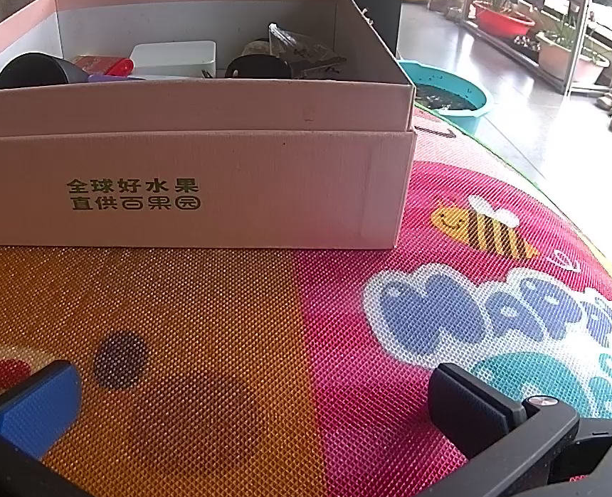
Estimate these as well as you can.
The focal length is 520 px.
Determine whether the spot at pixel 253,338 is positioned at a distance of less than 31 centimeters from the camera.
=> Yep
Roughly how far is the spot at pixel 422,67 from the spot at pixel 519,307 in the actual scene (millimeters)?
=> 1432
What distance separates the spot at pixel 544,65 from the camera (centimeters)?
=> 203.4
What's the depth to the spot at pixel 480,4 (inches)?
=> 98.1
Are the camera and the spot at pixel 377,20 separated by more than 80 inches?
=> Nope
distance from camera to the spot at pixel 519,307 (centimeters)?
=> 18.5
